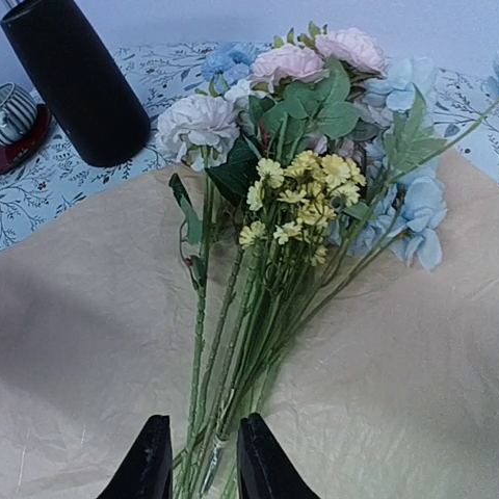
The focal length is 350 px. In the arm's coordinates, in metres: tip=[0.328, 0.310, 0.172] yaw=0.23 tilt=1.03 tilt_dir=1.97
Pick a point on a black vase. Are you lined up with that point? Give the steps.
Black vase: pixel (64, 57)
Spot straight below the gripper: (266, 437)
Gap right in the image ≈ -0.130 m
Gap up in the image ≈ 0.304 m
Image right, in the arm's axes = (cos(yaw), sin(yaw)) = (cos(0.23), sin(0.23)) = (0.974, 0.228)
Image up, in the arm's axes = (-sin(yaw), cos(yaw)) = (-0.228, 0.974)
Move = gap right * image right + gap up * image up = -0.130 * (0.974, 0.228) + 0.304 * (-0.228, 0.974) = (-0.196, 0.266) m
Goal = tip + move = (0.328, 0.310) + (-0.196, 0.266) = (0.132, 0.576) m
Length of the move = sqrt((-0.196)^2 + 0.266^2) = 0.330 m
Lined up (within 0.02 m)? 0.330 >= 0.02, so no
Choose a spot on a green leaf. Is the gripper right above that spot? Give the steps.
Green leaf: pixel (337, 119)
Spot straight below the gripper: (266, 437)
Gap right in the image ≈ 0.093 m
Gap up in the image ≈ 0.218 m
Image right, in the arm's axes = (cos(yaw), sin(yaw)) = (cos(0.23), sin(0.23)) = (0.974, 0.228)
Image up, in the arm's axes = (-sin(yaw), cos(yaw)) = (-0.228, 0.974)
Move = gap right * image right + gap up * image up = 0.093 * (0.974, 0.228) + 0.218 * (-0.228, 0.974) = (0.041, 0.234) m
Goal = tip + move = (0.328, 0.310) + (0.041, 0.234) = (0.369, 0.544) m
Length of the move = sqrt(0.041^2 + 0.234^2) = 0.238 m
Lined up (within 0.02 m)? 0.238 >= 0.02, so no
